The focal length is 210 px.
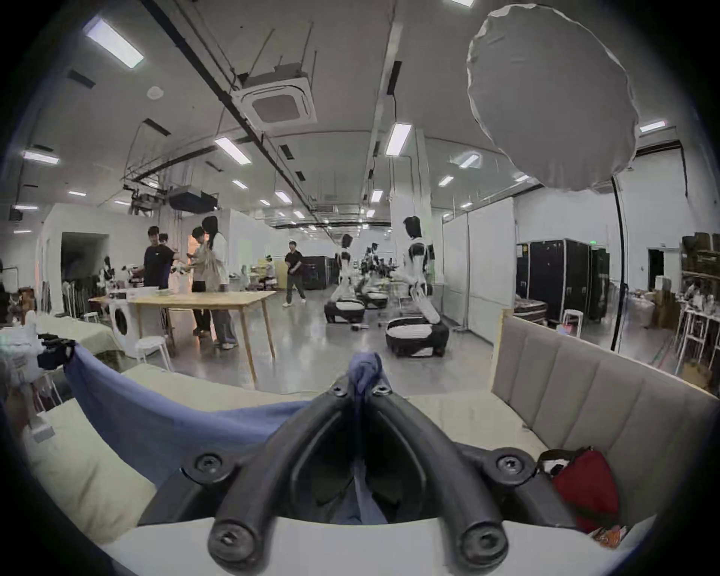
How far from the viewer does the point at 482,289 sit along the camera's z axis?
255.6 centimetres

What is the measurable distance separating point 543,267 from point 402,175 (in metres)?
4.31

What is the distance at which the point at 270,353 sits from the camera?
2.41 meters

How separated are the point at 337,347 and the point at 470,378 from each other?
5.317 ft

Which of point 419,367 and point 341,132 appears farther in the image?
point 341,132

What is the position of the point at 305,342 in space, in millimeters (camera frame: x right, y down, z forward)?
(-751, 746, 2839)

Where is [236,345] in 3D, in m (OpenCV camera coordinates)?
(-1.704, 0.785, 2.570)

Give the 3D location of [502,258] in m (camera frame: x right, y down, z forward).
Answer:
(1.646, -0.349, 2.087)

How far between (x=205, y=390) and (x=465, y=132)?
757.3 cm

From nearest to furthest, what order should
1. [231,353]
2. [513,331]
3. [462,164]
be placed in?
[513,331] → [231,353] → [462,164]

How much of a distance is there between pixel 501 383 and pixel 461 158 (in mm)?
7965

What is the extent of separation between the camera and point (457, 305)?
3242 mm

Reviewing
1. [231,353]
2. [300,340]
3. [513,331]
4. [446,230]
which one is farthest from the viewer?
[446,230]

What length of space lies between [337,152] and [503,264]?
21.447 feet

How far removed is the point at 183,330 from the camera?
301.2cm

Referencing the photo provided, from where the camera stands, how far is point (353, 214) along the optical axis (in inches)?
326.89

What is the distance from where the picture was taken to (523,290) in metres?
3.36

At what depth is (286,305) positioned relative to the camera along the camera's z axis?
533.0 cm

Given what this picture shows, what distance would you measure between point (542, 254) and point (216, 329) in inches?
207.19

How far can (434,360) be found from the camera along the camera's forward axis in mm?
2121

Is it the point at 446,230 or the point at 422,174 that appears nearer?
the point at 446,230

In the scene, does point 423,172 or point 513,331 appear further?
point 423,172

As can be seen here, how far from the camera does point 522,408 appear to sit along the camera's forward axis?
534 millimetres
